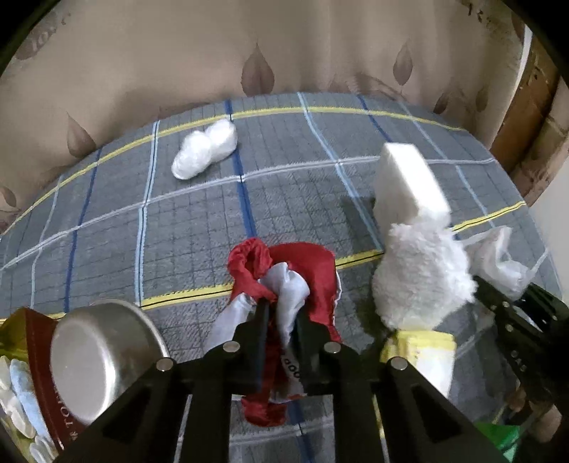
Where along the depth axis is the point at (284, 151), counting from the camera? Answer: 8.7 inches from the camera.
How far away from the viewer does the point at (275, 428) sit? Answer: Depth: 4.1 inches.
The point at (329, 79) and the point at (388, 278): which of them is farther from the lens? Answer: The point at (329, 79), it's more distant.
